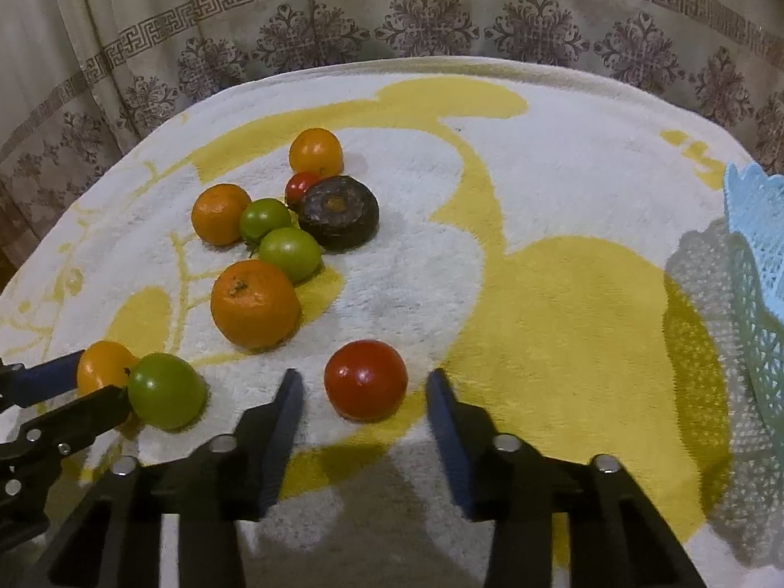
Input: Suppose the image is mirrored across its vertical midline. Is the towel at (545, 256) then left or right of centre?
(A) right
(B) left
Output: (B)
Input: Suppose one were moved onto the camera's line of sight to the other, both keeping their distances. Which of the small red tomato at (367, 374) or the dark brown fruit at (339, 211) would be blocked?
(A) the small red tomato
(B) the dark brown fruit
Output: (B)
